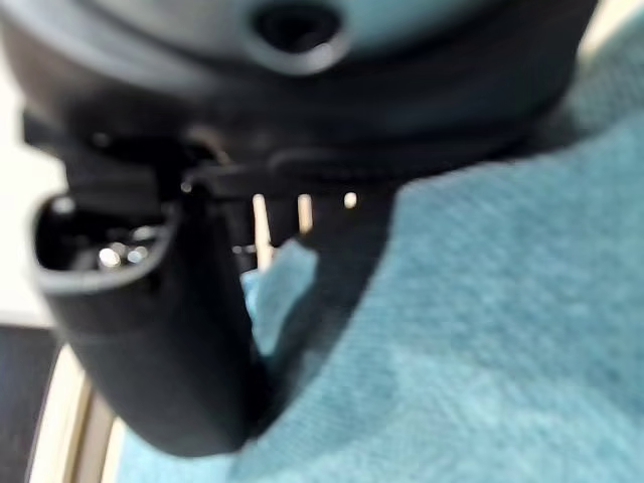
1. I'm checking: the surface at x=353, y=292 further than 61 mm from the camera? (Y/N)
Y
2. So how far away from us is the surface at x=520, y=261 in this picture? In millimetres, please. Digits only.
62
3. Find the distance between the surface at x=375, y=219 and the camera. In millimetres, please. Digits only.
82
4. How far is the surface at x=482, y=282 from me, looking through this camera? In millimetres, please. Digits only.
65
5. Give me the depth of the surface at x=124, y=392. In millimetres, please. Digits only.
78
